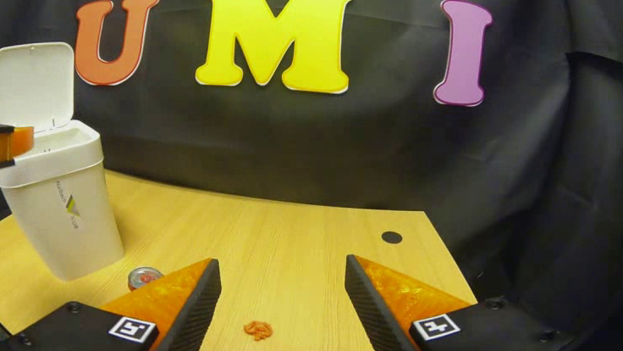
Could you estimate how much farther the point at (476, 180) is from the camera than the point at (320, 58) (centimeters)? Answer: 13.6
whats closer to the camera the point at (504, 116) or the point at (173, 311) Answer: point at (173, 311)
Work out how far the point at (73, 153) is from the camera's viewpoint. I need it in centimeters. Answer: 28.9
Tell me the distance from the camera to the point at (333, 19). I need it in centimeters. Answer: 50.6
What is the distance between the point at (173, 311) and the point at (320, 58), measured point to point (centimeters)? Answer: 58.7
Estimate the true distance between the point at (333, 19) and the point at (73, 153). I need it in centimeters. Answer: 59.1
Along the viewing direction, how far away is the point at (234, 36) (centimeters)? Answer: 52.9
